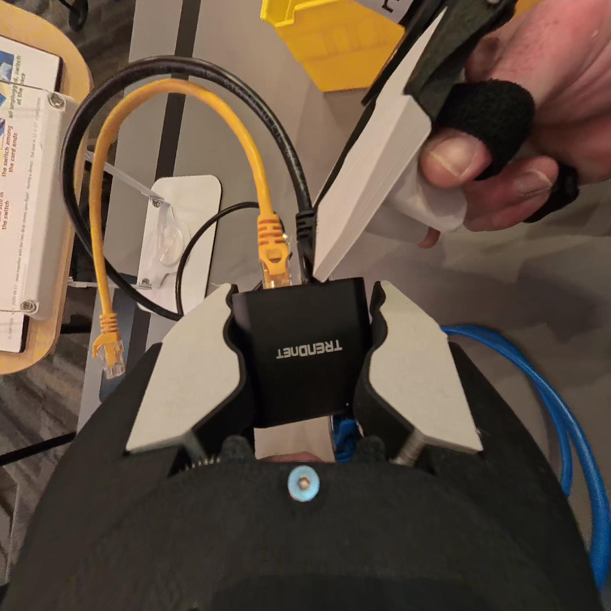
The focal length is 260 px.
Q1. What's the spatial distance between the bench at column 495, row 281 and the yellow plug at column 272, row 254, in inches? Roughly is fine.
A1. 9 in

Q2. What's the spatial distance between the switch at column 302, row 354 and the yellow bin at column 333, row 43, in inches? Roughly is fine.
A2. 12 in

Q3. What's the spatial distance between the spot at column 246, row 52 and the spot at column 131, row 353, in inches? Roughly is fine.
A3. 20 in

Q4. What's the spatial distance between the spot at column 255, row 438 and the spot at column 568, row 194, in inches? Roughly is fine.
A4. 15 in

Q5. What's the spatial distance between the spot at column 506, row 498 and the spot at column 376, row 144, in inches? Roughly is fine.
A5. 4 in

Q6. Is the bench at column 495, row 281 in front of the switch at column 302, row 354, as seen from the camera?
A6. nope

